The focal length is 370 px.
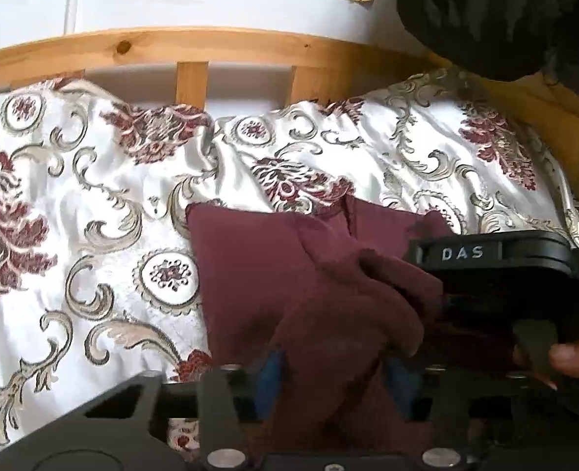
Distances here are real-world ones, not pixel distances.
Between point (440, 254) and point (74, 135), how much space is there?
432 millimetres

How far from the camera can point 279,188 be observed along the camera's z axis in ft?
1.28

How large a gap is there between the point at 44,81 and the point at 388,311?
522 mm

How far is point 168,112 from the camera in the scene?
487mm

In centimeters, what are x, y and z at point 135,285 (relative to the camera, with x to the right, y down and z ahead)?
(-12.8, 3.8, 28.3)

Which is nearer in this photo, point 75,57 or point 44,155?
point 44,155

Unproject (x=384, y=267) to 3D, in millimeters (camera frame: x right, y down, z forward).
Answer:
(45, 15, 171)

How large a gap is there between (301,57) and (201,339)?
1.552ft

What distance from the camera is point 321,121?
1.768ft

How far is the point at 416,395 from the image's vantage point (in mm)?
85

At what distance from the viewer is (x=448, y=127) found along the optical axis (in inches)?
19.20

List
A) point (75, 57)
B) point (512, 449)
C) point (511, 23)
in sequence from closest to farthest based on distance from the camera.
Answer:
point (512, 449) → point (511, 23) → point (75, 57)

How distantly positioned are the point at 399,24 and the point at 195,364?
0.72m

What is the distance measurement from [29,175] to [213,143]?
23.0 centimetres

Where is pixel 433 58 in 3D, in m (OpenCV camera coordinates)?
(0.282, -0.371, 0.652)

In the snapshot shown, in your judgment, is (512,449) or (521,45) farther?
(521,45)

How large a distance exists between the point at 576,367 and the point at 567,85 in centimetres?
53.0

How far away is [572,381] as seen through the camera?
0.442 ft

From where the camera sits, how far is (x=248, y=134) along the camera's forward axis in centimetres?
49.4

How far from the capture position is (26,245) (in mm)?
278

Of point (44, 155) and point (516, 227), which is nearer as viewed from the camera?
point (44, 155)

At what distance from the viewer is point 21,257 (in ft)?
0.88

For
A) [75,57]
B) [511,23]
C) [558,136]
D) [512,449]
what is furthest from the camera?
[558,136]
